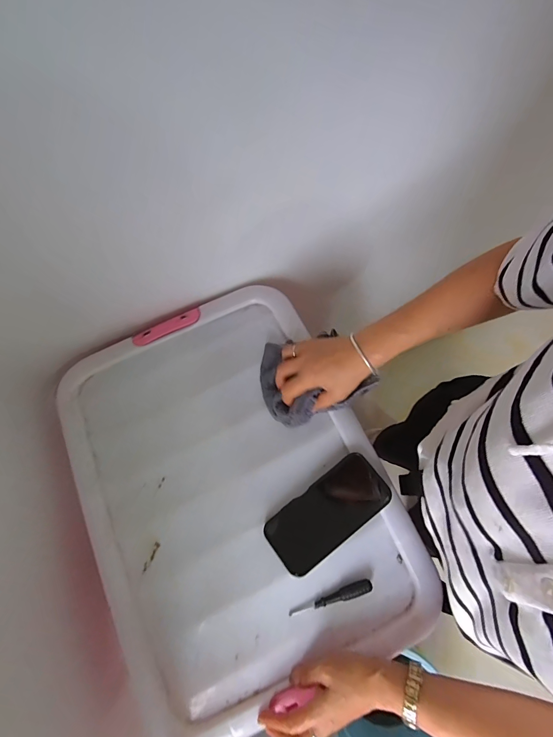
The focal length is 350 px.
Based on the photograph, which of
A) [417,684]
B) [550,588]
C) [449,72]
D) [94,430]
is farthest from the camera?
[94,430]

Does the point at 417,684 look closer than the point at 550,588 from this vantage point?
No

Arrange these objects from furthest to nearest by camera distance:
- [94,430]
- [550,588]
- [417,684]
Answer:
[94,430] > [417,684] > [550,588]

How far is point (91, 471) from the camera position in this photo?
502 mm

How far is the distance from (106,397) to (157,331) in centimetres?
13.0

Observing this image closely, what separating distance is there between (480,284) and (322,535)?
0.691 metres

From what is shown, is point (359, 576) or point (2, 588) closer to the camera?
point (359, 576)

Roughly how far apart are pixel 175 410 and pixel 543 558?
0.441m

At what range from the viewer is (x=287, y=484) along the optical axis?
480 mm

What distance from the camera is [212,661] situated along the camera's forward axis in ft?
1.425

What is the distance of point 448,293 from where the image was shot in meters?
0.405

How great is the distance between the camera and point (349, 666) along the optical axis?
391 millimetres

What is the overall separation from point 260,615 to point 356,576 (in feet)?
0.436

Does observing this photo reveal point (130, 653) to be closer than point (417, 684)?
No

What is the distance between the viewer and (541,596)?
210 mm

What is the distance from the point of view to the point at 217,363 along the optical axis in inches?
21.60

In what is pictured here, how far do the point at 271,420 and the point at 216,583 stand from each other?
0.224 metres

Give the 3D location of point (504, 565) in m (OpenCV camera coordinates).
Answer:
(0.163, 0.141, 0.246)

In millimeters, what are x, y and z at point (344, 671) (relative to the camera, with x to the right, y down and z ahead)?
(76, 341, 388)

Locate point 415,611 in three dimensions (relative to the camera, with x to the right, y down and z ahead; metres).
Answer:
(0.176, 0.309, 0.439)

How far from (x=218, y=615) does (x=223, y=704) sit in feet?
0.319

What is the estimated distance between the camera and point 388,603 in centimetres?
44.3

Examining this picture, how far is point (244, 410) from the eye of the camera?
0.521 m
